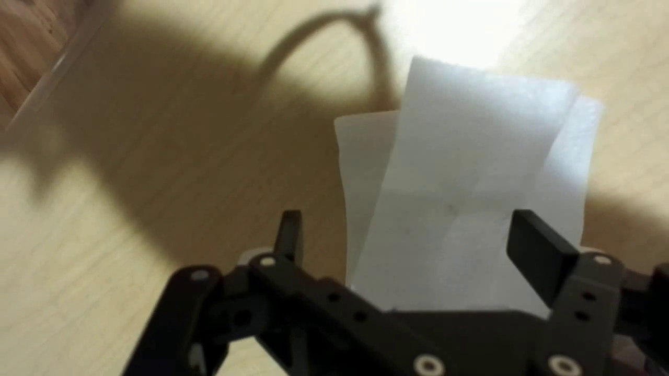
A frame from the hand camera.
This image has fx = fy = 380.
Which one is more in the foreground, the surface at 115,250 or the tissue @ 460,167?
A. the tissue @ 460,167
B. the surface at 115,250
A.
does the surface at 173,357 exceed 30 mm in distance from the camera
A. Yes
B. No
A.
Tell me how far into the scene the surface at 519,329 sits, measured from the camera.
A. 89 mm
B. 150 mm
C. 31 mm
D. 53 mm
A.
